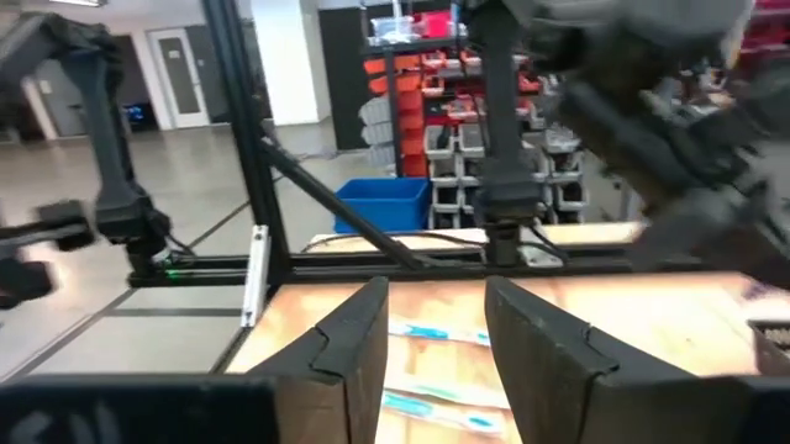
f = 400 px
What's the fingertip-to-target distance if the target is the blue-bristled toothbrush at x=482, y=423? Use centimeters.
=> 32.8
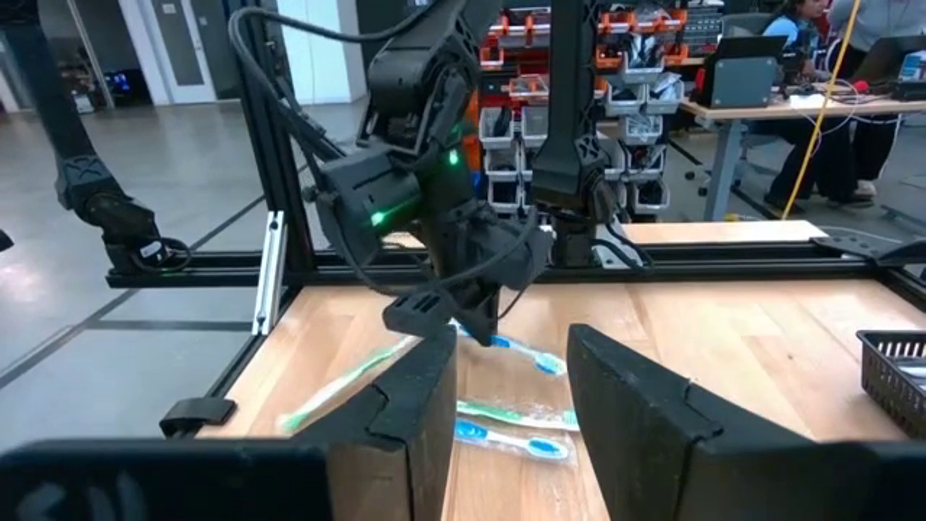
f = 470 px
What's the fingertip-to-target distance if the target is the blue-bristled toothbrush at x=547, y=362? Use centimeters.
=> 36.7
